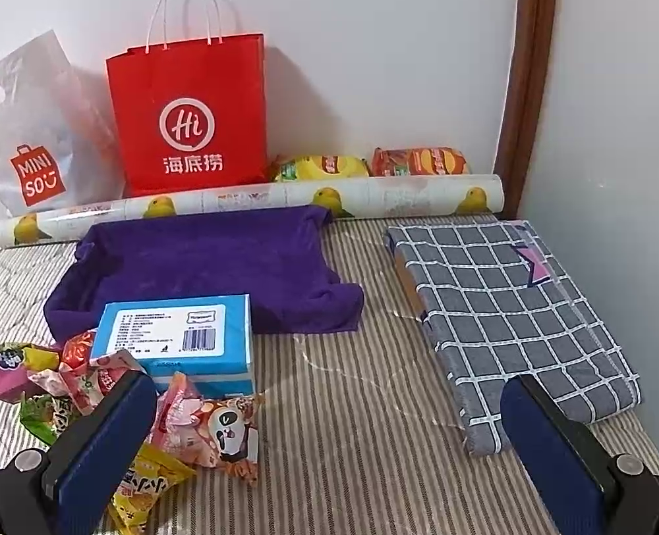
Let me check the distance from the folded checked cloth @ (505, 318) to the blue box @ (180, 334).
Roughly 0.346m
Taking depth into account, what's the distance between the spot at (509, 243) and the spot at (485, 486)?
Roughly 0.347m
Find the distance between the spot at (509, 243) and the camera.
Roughly 0.533m
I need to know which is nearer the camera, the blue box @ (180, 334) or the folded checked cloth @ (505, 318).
The blue box
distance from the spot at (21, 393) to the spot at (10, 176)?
Roughly 0.414m
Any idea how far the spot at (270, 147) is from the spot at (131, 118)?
Roughly 0.263m
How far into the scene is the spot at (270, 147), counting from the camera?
Roughly 0.705m
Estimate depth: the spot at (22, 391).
Roughly 0.298m
